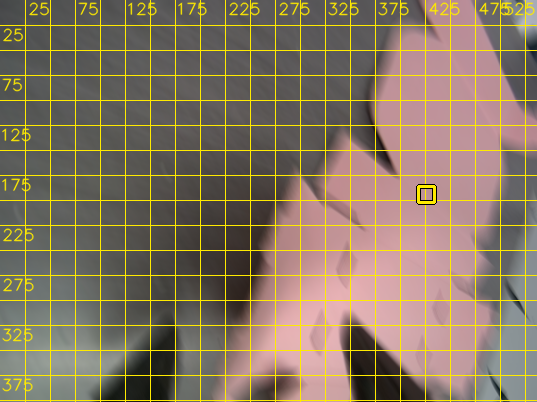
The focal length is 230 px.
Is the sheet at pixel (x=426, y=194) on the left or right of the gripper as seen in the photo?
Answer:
Right.
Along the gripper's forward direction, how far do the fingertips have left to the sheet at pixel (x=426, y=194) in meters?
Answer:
Approx. 0.097 metres.
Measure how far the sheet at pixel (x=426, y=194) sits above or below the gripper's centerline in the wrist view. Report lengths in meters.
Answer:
0.013 metres up.
